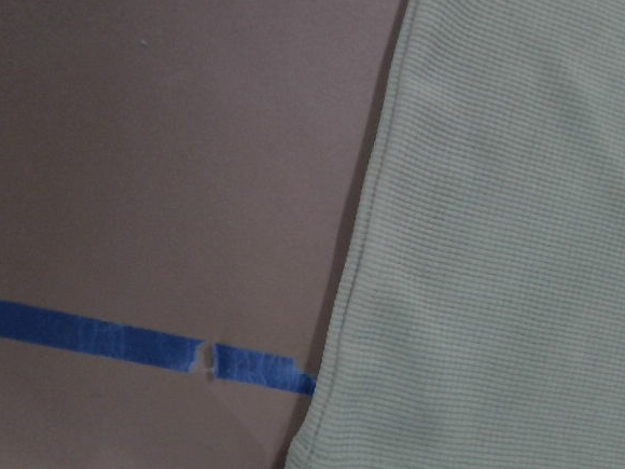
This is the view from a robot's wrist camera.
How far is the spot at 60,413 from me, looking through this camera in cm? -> Approximately 14.2cm.
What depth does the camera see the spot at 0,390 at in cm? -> Approximately 13.9cm.
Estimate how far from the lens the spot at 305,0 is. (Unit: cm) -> Approximately 15.3cm.
